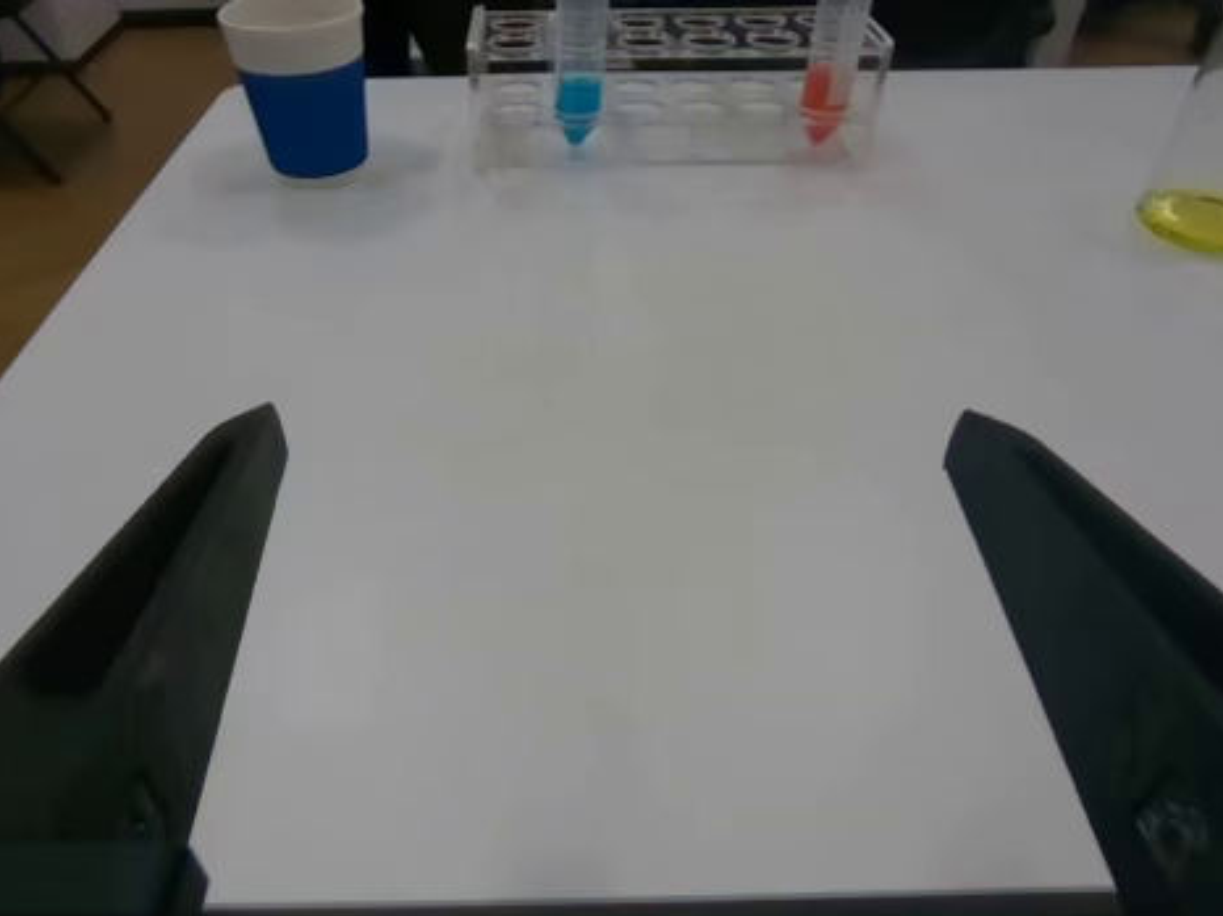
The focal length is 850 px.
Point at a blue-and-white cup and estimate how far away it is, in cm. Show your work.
Location: (292, 38)
Endpoints: (246, 90), (364, 85)
Size in the image = √((364 - 246)² + (90 - 85)²) = 118 px
Physical size ≈ 6.3 cm
Depth = focal length · physical size / size in the image = 850 · 6.3 / 118 = 45.4 cm
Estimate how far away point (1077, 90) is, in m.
0.60
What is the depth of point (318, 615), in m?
0.28
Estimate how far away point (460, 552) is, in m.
0.30
